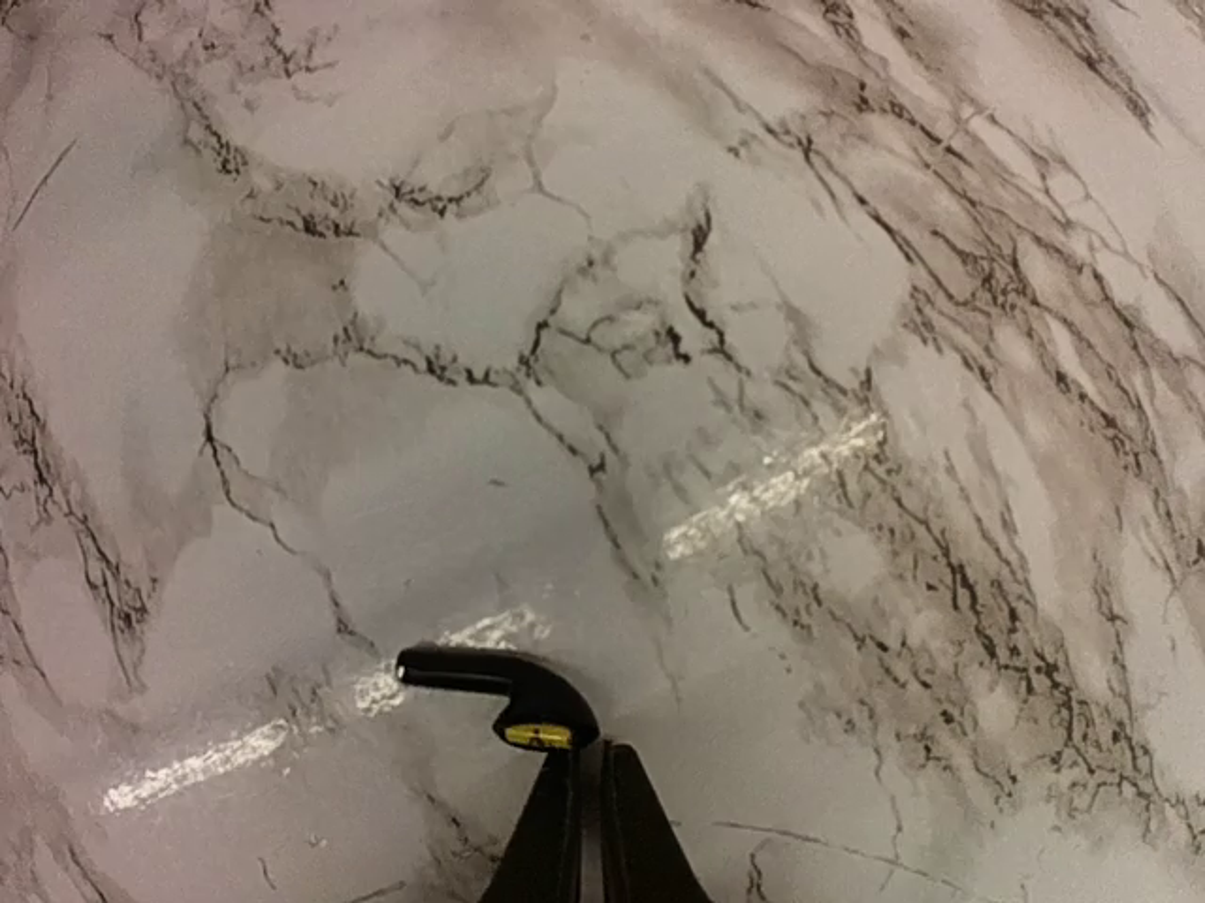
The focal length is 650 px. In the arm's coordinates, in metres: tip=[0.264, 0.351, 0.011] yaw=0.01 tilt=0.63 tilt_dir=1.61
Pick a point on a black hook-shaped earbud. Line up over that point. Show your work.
Black hook-shaped earbud: at (494, 685)
Spot straight below the gripper: (593, 772)
Error right in the picture ≈ -0.016 m
Error up in the picture ≈ 0.015 m
Picture right, in the arm's axes = (cos(yaw), sin(yaw)) = (cos(0.01), sin(0.01)) = (1.000, 0.010)
Picture up, in the arm's axes = (-sin(yaw), cos(yaw)) = (-0.010, 1.000)
Move = error right × picture right + error up × picture up = -0.016 × (1.000, 0.010) + 0.015 × (-0.010, 1.000) = (-0.016, 0.015) m
New position = tip + move = (0.264, 0.351) + (-0.016, 0.015) = (0.248, 0.366) m
Distance to move = √((-0.016)² + 0.015²) = 0.022 m
Lined up already (within 0.02 m)? 0.022 ≥ 0.02, so no
